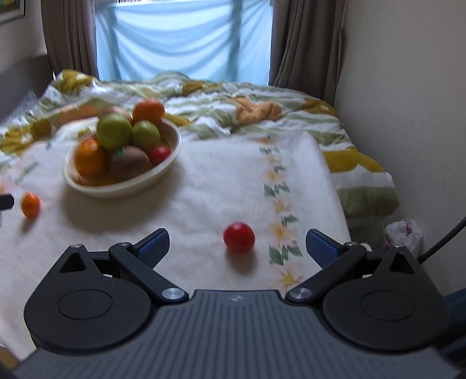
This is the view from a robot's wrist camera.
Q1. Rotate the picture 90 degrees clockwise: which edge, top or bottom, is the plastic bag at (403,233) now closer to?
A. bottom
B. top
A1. A

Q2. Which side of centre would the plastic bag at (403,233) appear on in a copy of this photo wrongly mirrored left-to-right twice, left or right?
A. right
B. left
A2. A

